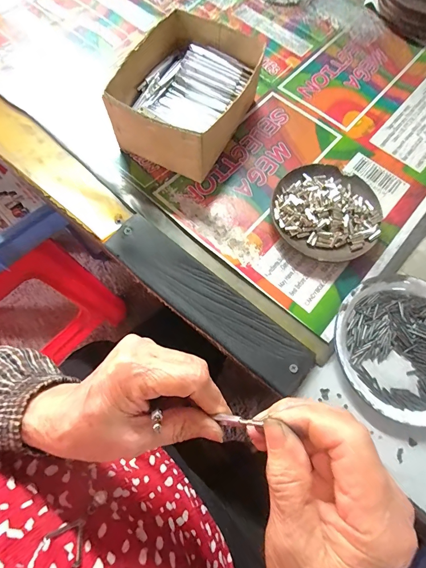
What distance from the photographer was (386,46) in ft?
1.491

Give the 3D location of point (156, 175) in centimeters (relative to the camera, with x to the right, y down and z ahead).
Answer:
(-6.3, -12.3, 36.4)

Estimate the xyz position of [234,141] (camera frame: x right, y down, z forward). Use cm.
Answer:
(2.5, -16.9, 38.4)

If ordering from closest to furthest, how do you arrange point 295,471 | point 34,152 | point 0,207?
point 295,471 < point 34,152 < point 0,207

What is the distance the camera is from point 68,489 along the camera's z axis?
0.808ft

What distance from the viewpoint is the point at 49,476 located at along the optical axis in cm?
24.4

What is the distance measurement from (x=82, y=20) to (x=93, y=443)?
1.773ft

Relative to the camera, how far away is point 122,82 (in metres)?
0.333

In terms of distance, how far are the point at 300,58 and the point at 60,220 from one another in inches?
16.03

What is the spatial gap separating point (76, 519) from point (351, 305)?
0.935 ft

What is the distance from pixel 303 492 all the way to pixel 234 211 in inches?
10.56

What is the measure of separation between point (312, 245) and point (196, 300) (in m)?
0.131

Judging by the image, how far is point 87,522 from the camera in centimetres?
23.2

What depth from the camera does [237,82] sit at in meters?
0.371

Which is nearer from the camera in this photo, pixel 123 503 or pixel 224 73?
pixel 123 503

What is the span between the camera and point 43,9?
1.469 ft

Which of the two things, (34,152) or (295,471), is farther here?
(34,152)

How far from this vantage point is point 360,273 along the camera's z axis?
0.333 meters

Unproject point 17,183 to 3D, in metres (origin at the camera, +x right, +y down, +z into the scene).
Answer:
(-0.322, -0.167, 0.534)

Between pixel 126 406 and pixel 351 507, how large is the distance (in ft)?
0.403

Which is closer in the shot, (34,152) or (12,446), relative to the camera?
(12,446)

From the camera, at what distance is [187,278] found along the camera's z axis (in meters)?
0.315

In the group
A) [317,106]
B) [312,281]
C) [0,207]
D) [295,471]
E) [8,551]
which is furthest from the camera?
[0,207]
